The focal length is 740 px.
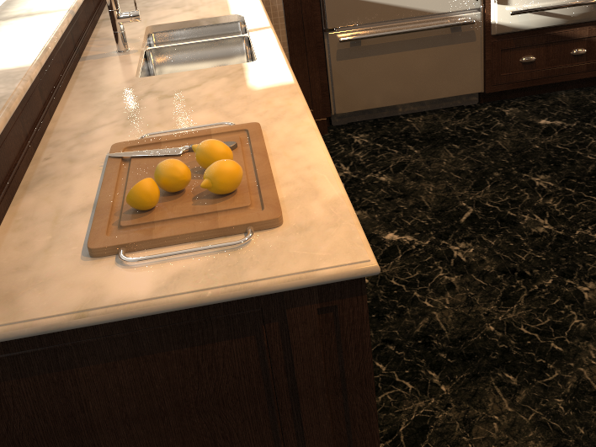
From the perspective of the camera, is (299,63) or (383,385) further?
(299,63)

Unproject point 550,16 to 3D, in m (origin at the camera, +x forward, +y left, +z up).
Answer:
(4.09, -1.43, 1.17)

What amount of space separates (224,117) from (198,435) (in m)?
0.91

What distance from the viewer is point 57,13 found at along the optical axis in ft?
8.71

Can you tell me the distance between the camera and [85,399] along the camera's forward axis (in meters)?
1.43

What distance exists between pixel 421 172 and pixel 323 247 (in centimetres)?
237

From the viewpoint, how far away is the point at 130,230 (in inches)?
59.7

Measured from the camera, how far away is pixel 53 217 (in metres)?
1.64

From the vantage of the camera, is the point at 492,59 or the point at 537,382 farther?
the point at 492,59

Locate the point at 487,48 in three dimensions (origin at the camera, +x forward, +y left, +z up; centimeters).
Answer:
(416, -109, 100)

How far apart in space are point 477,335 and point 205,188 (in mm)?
1305

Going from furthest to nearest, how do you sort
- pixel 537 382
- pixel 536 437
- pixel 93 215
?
pixel 537 382 → pixel 536 437 → pixel 93 215

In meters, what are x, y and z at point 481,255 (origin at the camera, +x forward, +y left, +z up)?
(2.97, -0.74, -0.13)

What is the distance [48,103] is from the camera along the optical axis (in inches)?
87.4

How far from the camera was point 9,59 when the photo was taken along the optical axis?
7.06 ft

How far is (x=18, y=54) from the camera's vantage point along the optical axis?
219cm

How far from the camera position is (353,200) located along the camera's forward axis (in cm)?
350

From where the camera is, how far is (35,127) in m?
2.04

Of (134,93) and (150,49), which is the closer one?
(134,93)

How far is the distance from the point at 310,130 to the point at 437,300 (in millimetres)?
1089

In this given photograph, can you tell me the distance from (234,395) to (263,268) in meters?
0.29

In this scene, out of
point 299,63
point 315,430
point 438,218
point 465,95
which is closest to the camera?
point 315,430

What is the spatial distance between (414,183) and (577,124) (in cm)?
110
